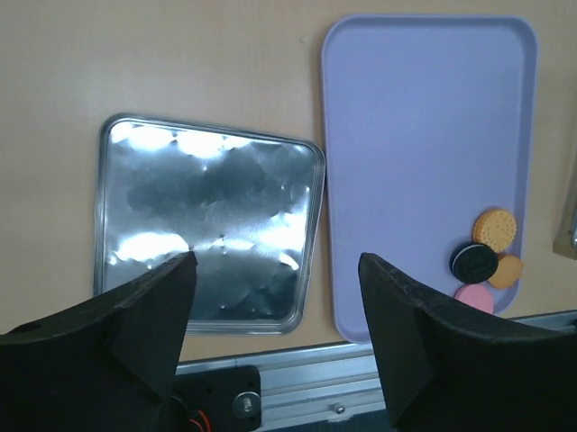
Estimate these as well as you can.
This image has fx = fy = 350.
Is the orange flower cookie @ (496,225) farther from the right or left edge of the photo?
left

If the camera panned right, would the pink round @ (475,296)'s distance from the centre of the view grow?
no

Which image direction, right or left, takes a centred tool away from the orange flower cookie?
left

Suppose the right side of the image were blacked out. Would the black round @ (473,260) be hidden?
yes

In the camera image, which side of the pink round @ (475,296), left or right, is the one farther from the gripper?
right

